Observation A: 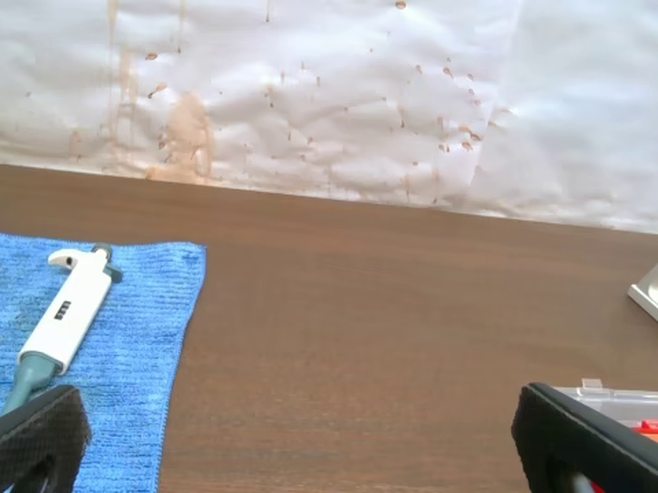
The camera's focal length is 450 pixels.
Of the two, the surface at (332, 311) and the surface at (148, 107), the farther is the surface at (148, 107).
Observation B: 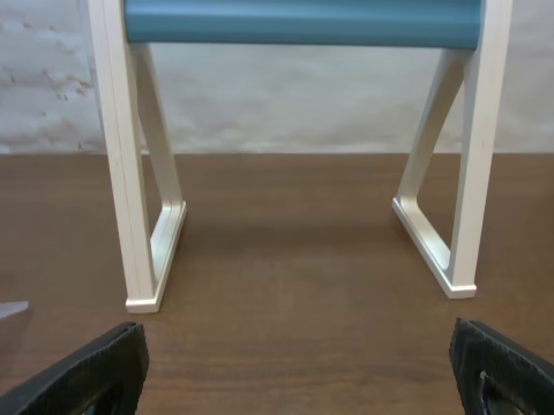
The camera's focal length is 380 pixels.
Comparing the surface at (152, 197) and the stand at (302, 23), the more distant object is the surface at (152, 197).
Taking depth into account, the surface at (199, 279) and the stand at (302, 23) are 24.5 cm apart.
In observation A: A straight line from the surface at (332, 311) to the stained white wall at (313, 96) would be 29.8 cm long.
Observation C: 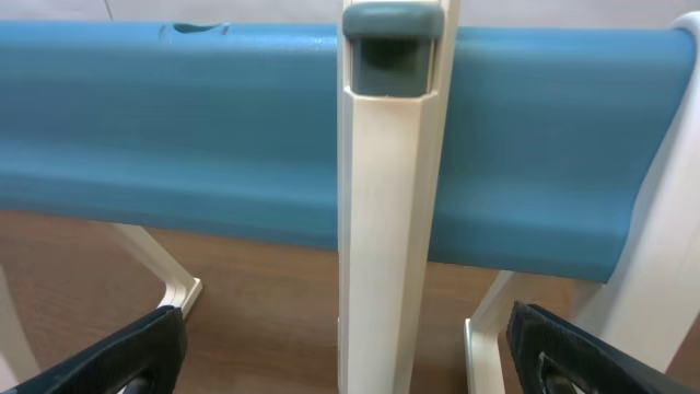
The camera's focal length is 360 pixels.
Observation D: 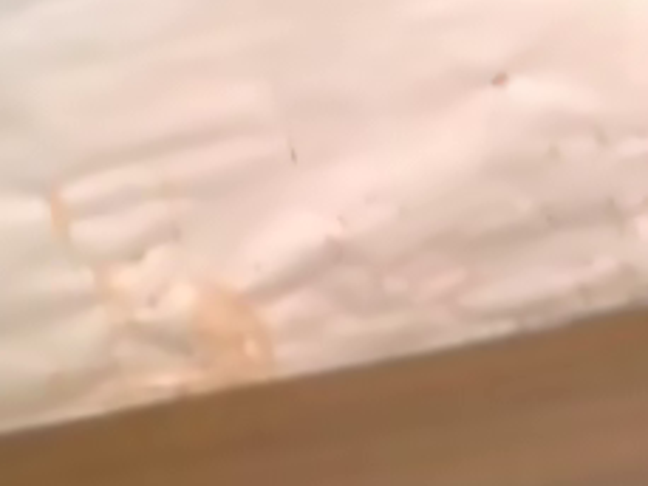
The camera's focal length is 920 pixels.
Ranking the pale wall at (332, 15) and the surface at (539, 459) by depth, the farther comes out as the surface at (539, 459).
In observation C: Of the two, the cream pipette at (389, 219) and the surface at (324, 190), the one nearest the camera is the cream pipette at (389, 219).
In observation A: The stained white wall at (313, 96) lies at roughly 56.5 cm from the camera.
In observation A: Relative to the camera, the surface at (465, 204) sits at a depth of 65.1 cm.
